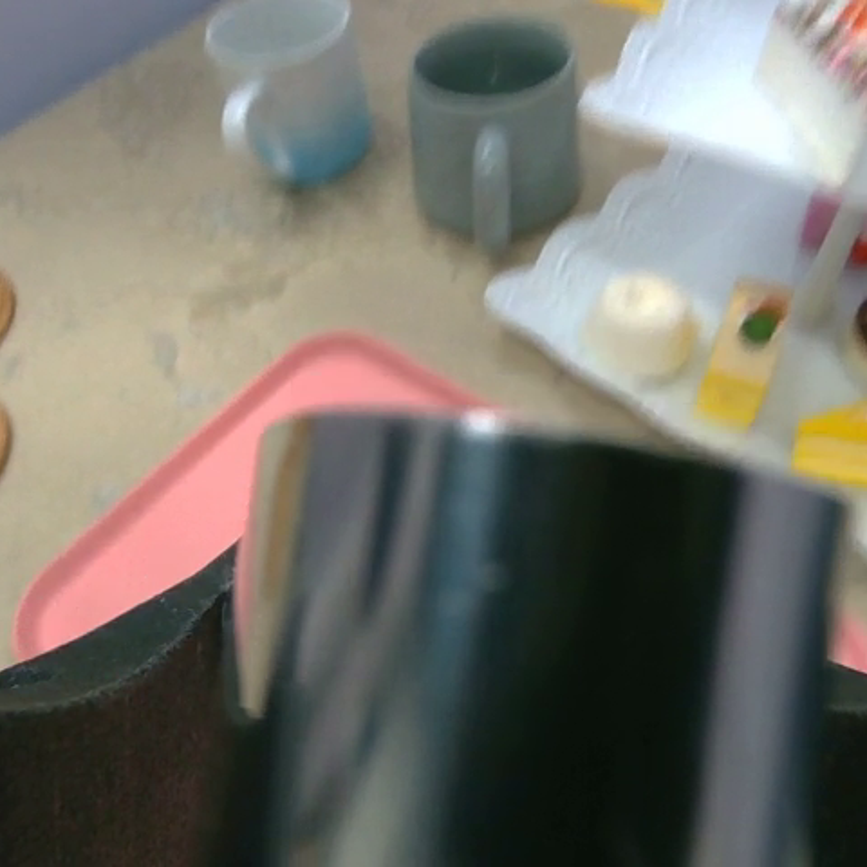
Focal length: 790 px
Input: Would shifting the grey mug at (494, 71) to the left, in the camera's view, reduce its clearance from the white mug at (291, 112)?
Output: yes
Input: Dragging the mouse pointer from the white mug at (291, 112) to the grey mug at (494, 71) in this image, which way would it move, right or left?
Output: right
